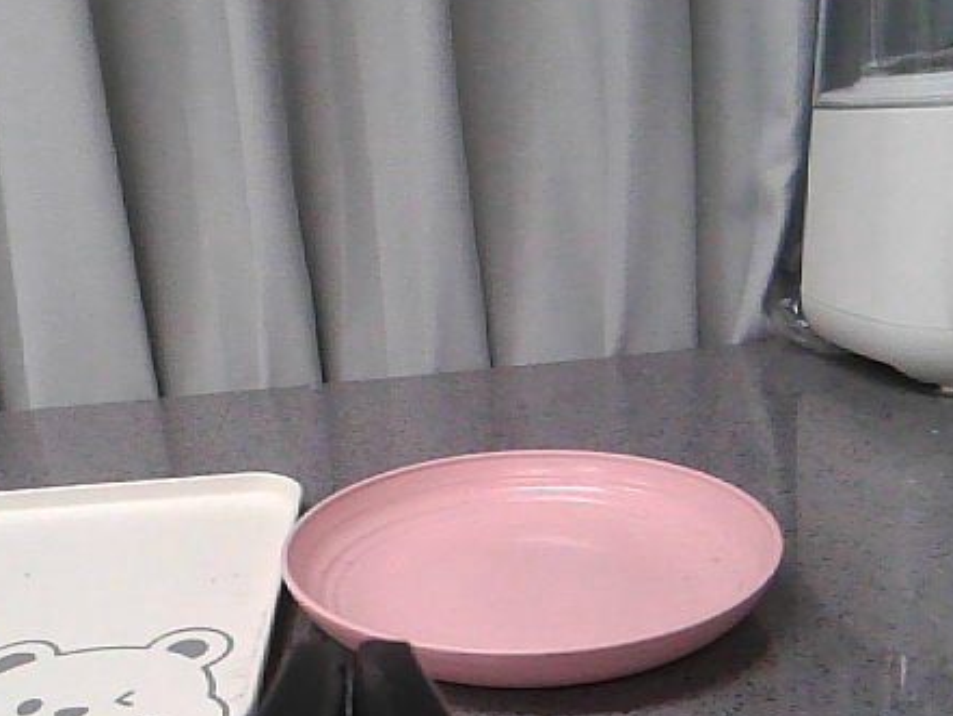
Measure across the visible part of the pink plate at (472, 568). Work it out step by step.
Real size: about 18.6 cm
Edge pixels: (284, 568), (776, 568)
Size in the image = 776 - 284 = 492 px
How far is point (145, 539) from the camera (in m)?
0.53
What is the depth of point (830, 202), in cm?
68.2
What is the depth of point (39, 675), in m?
0.41
